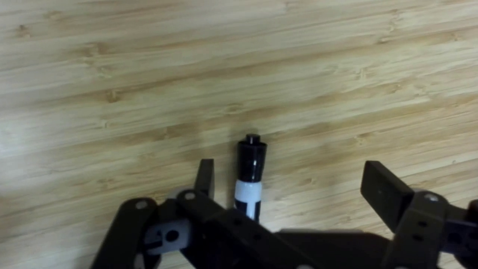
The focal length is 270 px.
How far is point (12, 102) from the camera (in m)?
0.15
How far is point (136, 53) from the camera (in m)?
0.16
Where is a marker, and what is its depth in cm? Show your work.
Position in the image: (251, 148)
Edge pixels: (237, 175), (261, 178)
Size in the image = sqrt((261 - 237)^2 + (178 - 175)^2) = 24 px
Actual size: about 1.5 cm
Depth = focal length * actual size / size in the image = 270 * 1.5 / 24 = 16.9 cm
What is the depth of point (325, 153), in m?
0.19
